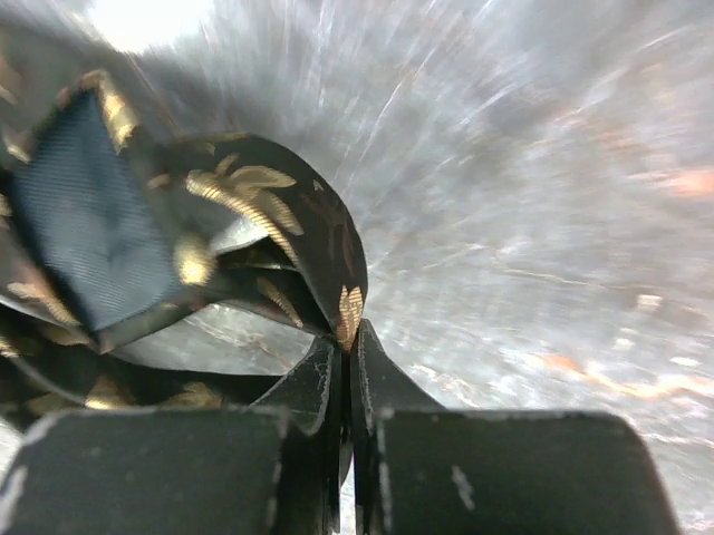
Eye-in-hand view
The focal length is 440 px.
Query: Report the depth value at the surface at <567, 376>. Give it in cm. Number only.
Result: 22.2
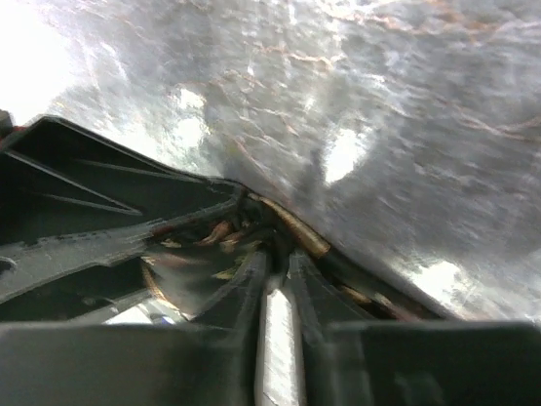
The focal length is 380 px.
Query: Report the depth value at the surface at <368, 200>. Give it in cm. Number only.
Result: 11.2
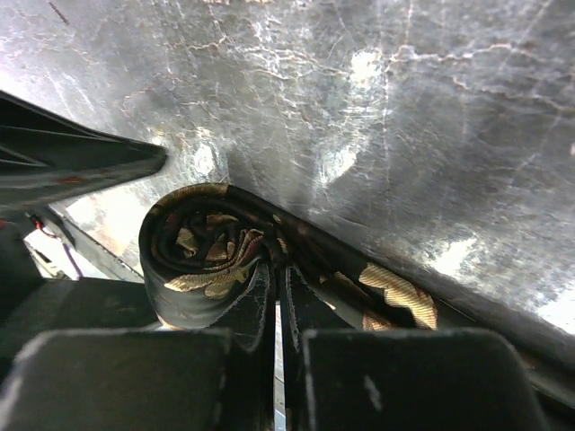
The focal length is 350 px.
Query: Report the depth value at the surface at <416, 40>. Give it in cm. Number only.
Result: 6.9
